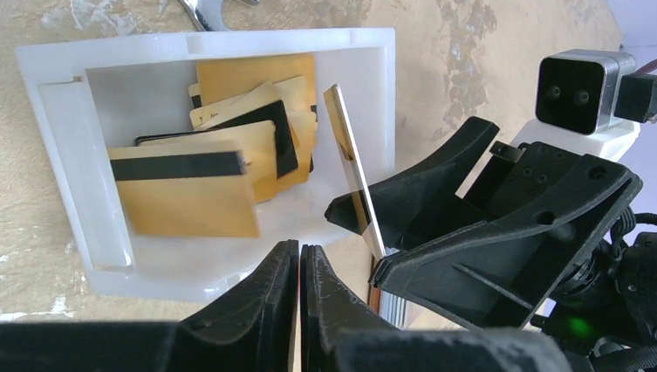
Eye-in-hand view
proximity winner the spot at (85, 228) vs the spot at (393, 203)	The spot at (85, 228)
farther from camera (the spot at (441, 60) vs the spot at (635, 94))	The spot at (441, 60)
Euclidean the spot at (85, 228)–the spot at (441, 60)	35.2 cm
the spot at (497, 223) z-depth	17.3 cm
depth to the spot at (17, 175)	18.2 cm
the spot at (497, 223) to the spot at (635, 94) straight line	10.9 cm
estimated depth of the spot at (208, 168)	18.4 cm
